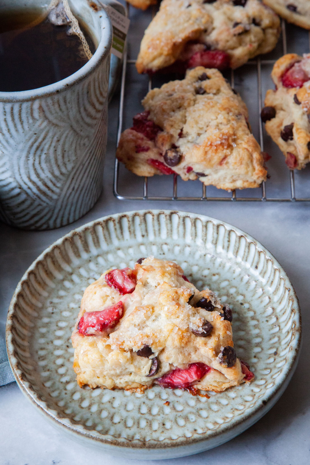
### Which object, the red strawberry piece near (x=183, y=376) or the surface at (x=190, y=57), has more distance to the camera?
surface at (x=190, y=57)

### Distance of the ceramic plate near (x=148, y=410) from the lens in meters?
0.369

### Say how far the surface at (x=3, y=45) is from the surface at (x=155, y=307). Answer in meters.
0.172

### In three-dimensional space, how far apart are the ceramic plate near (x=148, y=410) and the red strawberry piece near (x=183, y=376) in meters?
0.025

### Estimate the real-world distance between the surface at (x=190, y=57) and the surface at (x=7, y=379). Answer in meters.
0.261

